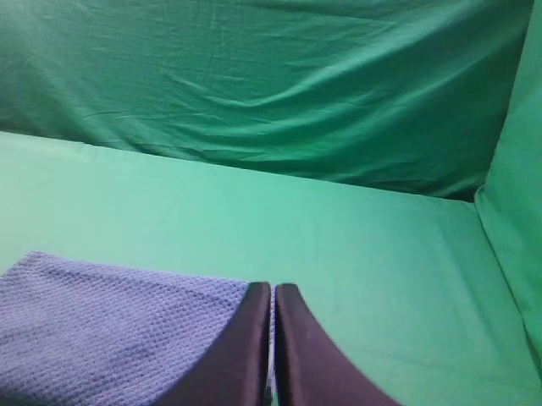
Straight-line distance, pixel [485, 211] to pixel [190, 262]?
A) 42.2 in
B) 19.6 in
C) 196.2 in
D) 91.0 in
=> B
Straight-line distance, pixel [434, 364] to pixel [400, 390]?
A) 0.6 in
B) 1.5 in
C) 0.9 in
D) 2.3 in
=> D
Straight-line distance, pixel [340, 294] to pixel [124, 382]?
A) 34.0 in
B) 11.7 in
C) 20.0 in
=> B
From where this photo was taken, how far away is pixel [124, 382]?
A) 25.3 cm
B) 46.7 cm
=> B
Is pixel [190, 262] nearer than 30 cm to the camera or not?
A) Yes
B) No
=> B
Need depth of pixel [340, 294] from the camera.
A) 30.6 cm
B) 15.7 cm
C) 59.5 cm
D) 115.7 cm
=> C
